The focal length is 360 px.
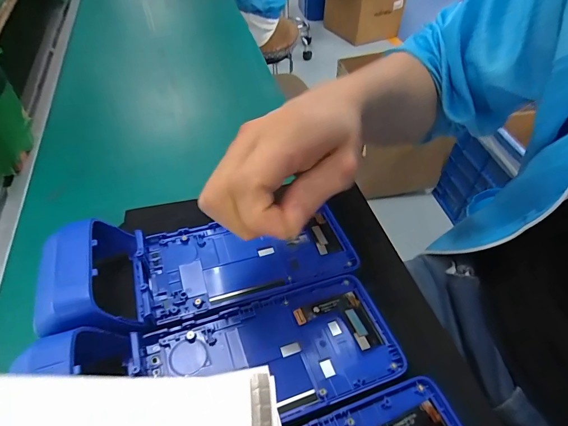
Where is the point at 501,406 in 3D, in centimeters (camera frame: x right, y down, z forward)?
(19.2, 17.1, 31.9)

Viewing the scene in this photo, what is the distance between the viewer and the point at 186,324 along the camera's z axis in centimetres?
25.0

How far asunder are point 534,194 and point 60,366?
1.198 feet

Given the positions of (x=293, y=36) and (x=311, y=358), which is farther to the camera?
(x=293, y=36)

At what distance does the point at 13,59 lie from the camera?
0.735m

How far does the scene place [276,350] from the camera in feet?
0.811

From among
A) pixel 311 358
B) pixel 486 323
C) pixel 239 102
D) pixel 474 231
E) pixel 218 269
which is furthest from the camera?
pixel 239 102

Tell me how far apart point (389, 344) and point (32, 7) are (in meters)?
0.898

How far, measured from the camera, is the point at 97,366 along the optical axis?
0.766 feet

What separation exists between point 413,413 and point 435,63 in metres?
0.302

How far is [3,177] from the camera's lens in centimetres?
36.9

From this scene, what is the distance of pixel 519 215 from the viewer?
33.0 centimetres

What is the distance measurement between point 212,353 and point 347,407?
92 mm

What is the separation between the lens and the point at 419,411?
0.219 m

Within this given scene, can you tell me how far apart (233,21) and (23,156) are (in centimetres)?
88.1

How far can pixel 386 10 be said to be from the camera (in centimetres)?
236.7

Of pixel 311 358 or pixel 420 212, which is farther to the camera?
pixel 420 212

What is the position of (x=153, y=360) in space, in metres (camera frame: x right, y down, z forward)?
(-0.086, 0.097, 0.237)

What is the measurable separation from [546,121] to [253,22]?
1.064m

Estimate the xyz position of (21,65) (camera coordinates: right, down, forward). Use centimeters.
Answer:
(-53.9, -30.1, 74.1)

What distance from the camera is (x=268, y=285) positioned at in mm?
277

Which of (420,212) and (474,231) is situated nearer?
(474,231)

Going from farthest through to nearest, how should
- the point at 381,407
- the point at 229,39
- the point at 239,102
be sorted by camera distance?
1. the point at 239,102
2. the point at 229,39
3. the point at 381,407
